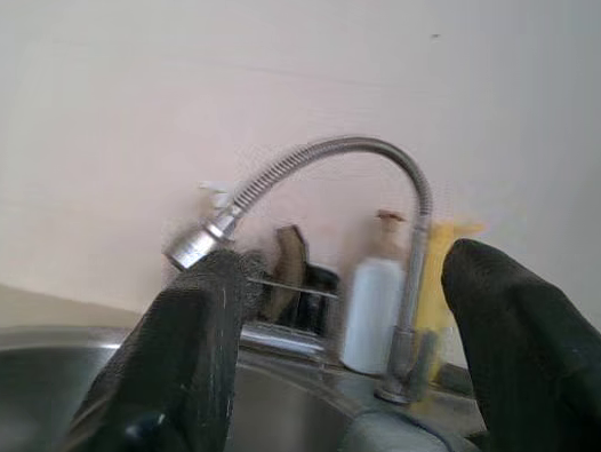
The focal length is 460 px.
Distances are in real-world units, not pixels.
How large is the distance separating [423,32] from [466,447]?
0.481 metres

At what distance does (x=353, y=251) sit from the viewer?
0.595 m

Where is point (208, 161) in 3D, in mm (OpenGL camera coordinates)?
(-123, 85, -616)

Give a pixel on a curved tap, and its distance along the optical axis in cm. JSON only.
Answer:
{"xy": [312, 152], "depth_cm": 41.2}

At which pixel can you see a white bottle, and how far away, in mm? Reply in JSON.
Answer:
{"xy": [374, 302], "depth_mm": 532}

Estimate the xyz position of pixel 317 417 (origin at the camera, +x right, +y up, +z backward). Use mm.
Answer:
(16, -187, -451)

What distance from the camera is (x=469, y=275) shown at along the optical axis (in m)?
0.090

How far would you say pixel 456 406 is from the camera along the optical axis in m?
0.482

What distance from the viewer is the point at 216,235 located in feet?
1.191

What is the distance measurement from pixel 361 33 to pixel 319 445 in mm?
489

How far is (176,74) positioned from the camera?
2.057ft

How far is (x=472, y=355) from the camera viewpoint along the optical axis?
0.284 feet

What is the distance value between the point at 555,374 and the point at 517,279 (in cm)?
2.0

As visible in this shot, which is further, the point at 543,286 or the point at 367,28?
the point at 367,28

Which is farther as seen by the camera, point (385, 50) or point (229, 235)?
point (385, 50)

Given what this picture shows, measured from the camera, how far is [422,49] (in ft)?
1.940

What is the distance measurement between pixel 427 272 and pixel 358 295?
0.279 feet

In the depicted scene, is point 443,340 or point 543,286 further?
point 443,340

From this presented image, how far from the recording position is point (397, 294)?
528 mm
